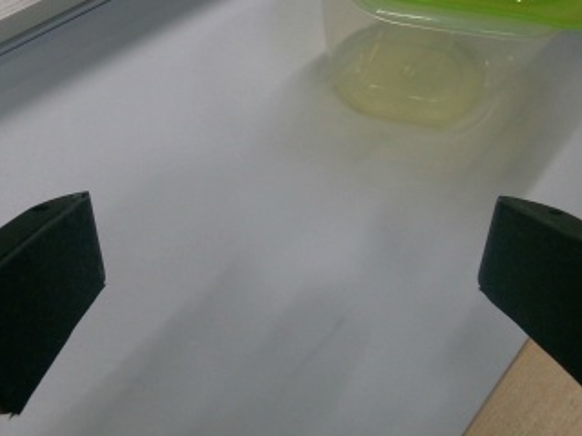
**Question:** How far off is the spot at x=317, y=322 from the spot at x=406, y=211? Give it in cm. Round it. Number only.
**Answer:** 5

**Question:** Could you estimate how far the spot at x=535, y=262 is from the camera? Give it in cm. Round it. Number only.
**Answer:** 8

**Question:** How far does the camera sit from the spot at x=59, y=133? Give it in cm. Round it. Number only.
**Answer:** 16

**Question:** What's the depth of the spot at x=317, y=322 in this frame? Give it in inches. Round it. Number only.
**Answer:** 5

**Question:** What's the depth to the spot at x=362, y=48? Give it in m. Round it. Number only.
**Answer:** 0.20

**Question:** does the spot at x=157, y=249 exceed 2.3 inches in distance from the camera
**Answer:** Yes.

